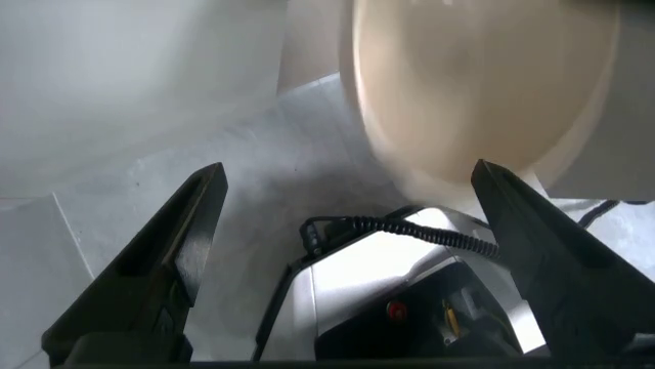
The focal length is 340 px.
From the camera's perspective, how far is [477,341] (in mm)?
511

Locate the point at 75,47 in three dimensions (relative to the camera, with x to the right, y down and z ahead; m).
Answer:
(-0.152, -0.085, 0.199)

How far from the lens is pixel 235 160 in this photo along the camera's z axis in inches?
25.50

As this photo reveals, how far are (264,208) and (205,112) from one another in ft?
0.858

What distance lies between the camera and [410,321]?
19.36 inches

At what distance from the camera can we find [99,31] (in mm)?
196

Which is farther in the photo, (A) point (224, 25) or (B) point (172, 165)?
(B) point (172, 165)

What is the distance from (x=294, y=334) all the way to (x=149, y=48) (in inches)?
14.90

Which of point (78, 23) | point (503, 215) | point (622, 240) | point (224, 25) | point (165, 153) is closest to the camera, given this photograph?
point (503, 215)

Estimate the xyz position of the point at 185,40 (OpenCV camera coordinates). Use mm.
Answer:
(-106, -111, 249)

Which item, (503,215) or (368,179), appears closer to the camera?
(503,215)

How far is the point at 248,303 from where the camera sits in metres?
0.677

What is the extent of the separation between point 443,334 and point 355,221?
225mm

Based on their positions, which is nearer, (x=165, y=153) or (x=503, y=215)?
(x=503, y=215)

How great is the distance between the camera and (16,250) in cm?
46.1

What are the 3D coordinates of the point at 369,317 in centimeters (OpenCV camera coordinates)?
(6.3, 18.6, 48.2)

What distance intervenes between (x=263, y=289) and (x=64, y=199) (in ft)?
1.296

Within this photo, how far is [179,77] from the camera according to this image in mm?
307

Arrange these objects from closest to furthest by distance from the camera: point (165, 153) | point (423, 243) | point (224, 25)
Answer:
1. point (224, 25)
2. point (423, 243)
3. point (165, 153)

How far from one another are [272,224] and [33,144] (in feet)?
1.376

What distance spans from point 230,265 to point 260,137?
260mm

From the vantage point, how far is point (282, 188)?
0.673 metres

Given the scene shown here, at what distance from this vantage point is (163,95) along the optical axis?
333 millimetres
